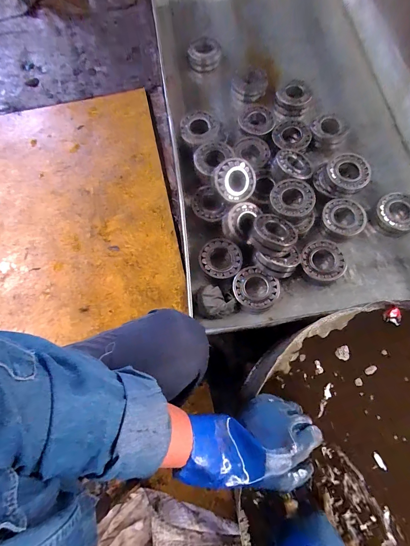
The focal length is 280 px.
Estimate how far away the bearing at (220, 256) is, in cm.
73.9
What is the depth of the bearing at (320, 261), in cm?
73.5
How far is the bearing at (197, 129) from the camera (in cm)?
88.6
